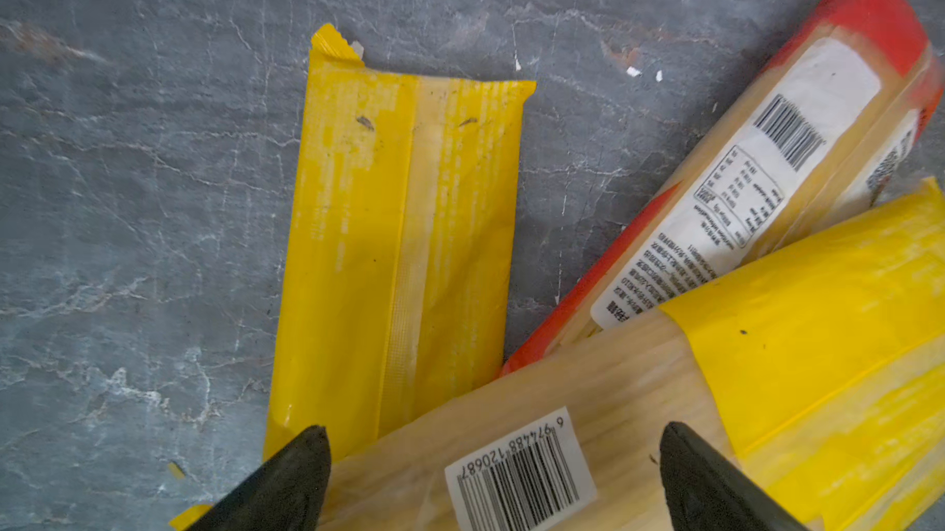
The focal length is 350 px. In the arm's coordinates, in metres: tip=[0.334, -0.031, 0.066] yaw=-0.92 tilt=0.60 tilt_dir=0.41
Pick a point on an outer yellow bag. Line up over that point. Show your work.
Outer yellow bag: at (402, 224)
Spot straight below the gripper: (490, 443)
Gap right in the picture: about -0.028 m
Gap up in the picture: about 0.063 m
Picture right, in the arm's axes = (cos(yaw), sin(yaw)) = (cos(-0.92), sin(-0.92)) = (0.606, -0.796)
Picture up, in the arm's axes = (-sin(yaw), cos(yaw)) = (0.796, 0.606)
Move = gap right * picture right + gap up * picture up = -0.028 * (0.606, -0.796) + 0.063 * (0.796, 0.606) = (0.033, 0.060) m
Goal = tip + move = (0.334, -0.031) + (0.033, 0.060) = (0.367, 0.029) m
Distance to move = sqrt(0.033^2 + 0.060^2) = 0.068 m
Lined up to begin with (within 0.02 m)? 0.068 >= 0.02, so no
